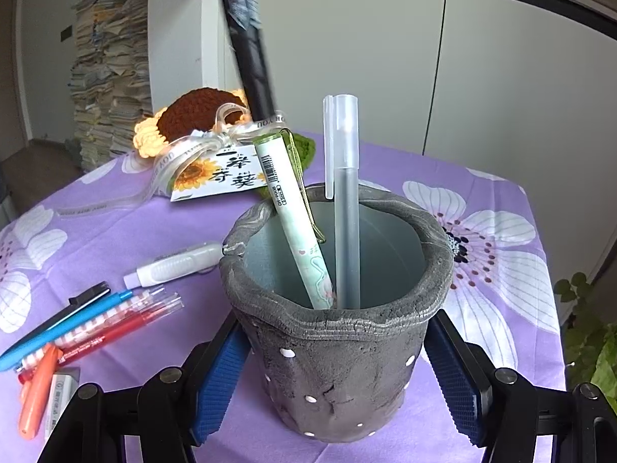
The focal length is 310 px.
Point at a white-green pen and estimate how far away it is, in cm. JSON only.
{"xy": [293, 215], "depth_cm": 10.3}
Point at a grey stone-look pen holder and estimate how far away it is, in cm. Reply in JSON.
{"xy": [341, 357], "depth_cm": 7.4}
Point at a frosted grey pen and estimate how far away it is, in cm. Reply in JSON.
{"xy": [344, 190], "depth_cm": 10.8}
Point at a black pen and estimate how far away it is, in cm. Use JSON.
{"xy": [240, 3], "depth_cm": 5.9}
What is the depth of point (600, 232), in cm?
55.2
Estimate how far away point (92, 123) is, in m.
1.07
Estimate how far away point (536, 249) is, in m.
0.26
